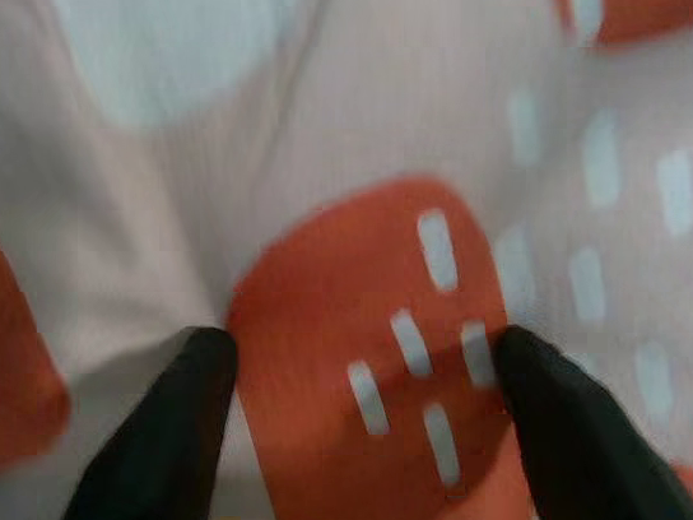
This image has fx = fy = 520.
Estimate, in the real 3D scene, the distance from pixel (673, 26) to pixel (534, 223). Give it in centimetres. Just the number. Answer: 4.0
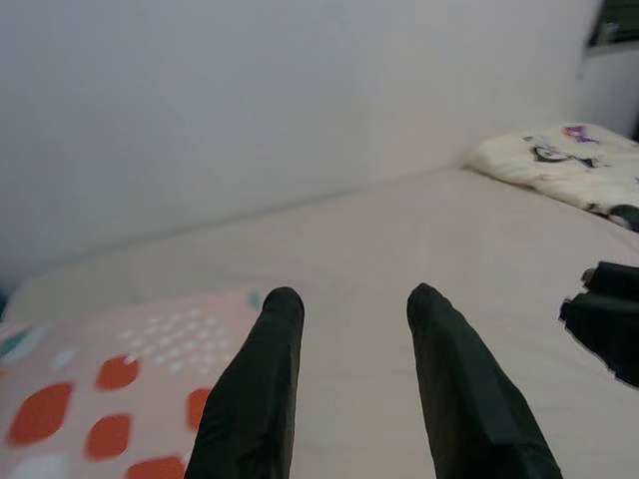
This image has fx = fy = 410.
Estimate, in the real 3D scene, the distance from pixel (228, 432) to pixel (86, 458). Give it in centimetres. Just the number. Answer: 37.8
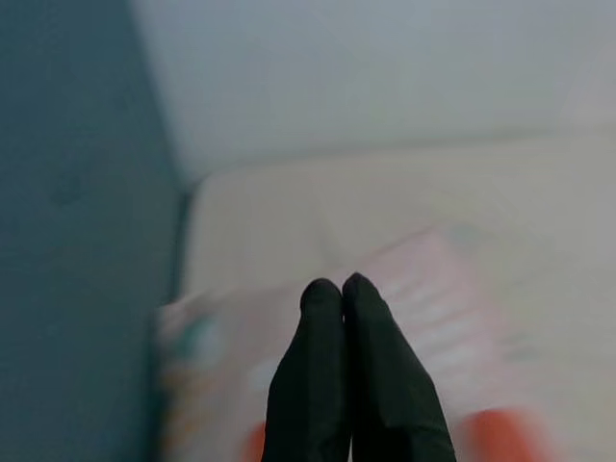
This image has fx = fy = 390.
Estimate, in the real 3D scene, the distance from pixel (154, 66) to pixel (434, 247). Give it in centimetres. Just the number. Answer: 54.0
